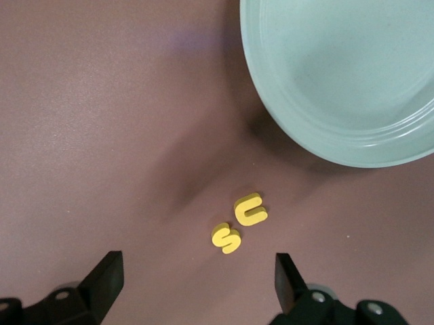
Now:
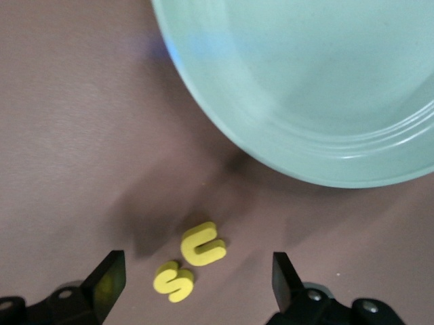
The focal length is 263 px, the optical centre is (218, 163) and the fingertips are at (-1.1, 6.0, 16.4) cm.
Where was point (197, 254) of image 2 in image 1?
[246, 216]
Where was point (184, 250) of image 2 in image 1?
[236, 213]
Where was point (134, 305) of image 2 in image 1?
[193, 256]
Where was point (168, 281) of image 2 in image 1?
[223, 237]
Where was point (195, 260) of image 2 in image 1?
[244, 221]
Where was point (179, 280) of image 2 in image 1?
[231, 236]
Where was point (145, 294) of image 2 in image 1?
[203, 247]
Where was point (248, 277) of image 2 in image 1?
[282, 236]
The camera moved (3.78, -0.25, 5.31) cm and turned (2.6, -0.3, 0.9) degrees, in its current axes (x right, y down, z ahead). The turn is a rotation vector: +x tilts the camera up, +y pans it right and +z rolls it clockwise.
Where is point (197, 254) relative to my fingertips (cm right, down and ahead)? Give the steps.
Match in image 1: (246, 216)
Lens distortion: small
Corrected for the turn = (246, 216) rotated by (-2.6, 0.3, -0.9) degrees = (249, 228)
Disparity in x = 249 - 197 = 52 px
Pixels from centre = 249 - 218 = 31 px
Depth = (focal length · move right - pixels from centre · move ahead) / disparity = (263 · 3.78 - 31 · 5.31) / 52 = (994.14 - 164.61) / 52 = 829.53 / 52 = 16.0 cm
Right of the camera = (x - centre x) · depth / focal length = (197 - 218) · 16.0 / 263 = -1.3 cm
Down from the camera = (y - centre y) · depth / focal length = (254 - 163) · 16.0 / 263 = 5.5 cm
From the fingertips = (right, down, depth) - fingertips = (-1.3, 5.5, 16.0) - (-1.1, 6.0, 16.4) = (-0.2, -0.5, -0.4) cm
Is that point where the fingertips would close? yes
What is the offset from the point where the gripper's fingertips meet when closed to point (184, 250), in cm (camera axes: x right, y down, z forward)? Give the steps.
Match in image 1: (236, 213)
Lens distortion: small
Corrected for the turn = (236, 213) rotated by (-2.6, 0.3, -0.9) degrees = (238, 225)
Disparity in x = 238 - 184 = 54 px
Pixels from centre = 238 - 218 = 20 px
Depth = (focal length · move right - pixels from centre · move ahead) / disparity = (263 · 3.78 - 20 · 5.31) / 54 = (994.14 - 106.2) / 54 = 887.94 / 54 = 16.4 cm
Right of the camera = (x - centre x) · depth / focal length = (184 - 218) · 16.4 / 263 = -2.1 cm
Down from the camera = (y - centre y) · depth / focal length = (250 - 163) · 16.4 / 263 = 5.4 cm
From the fingertips = (right, down, depth) - fingertips = (-2.1, 5.4, 16.4) - (-1.1, 6.0, 16.4) = (-1.0, -0.6, 0.0) cm
Is that point where the fingertips would close? yes
